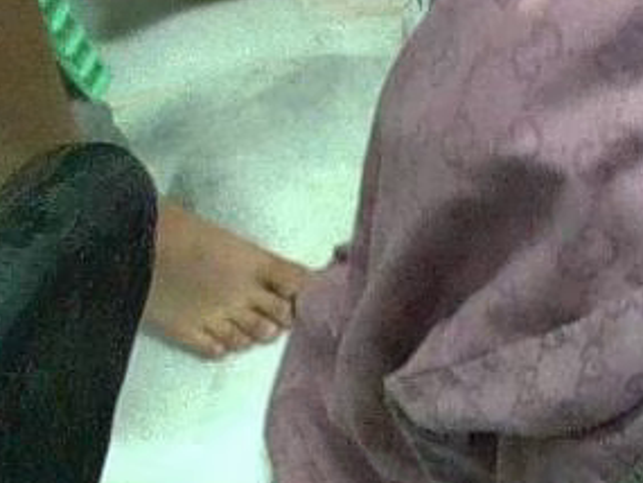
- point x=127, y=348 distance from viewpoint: 101 mm
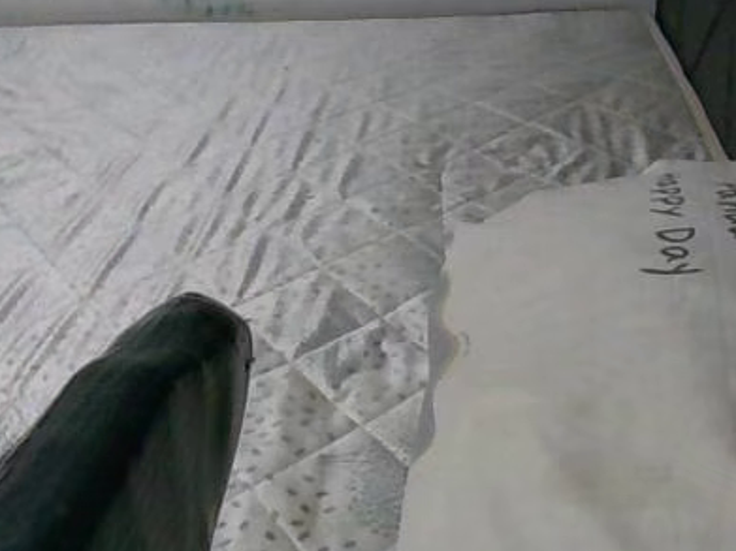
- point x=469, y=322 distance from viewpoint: 503 mm
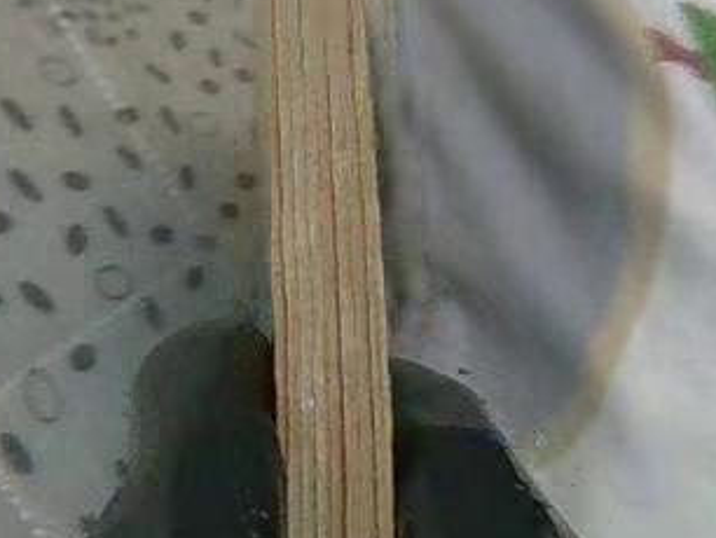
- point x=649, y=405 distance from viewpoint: 223 mm
